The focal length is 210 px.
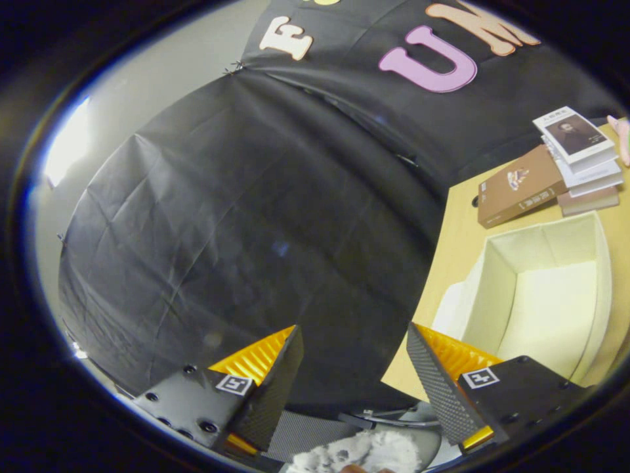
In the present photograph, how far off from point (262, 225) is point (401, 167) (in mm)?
634

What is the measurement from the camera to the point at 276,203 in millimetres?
672

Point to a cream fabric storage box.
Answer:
[600,263]

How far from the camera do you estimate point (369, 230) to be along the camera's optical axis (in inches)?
30.13

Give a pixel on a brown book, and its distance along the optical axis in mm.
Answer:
[517, 188], 343 mm

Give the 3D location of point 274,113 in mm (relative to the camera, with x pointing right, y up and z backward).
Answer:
(-189, 563, -728)

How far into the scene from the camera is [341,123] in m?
0.794

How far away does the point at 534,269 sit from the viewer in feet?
0.794

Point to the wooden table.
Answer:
(456,230)

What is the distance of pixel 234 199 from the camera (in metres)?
0.625

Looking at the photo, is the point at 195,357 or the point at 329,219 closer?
the point at 195,357

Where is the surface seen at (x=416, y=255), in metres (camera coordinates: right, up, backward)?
(0.403, -0.088, -0.791)

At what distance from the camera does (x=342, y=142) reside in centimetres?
80.6

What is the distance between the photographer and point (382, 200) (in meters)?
0.825

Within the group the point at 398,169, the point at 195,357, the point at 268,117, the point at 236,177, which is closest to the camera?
the point at 195,357

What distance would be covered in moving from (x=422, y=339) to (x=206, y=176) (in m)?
0.708

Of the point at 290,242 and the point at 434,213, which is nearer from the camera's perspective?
the point at 290,242

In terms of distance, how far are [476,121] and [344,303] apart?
0.932 m

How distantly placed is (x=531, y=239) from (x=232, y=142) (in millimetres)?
852

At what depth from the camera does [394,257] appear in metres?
0.767
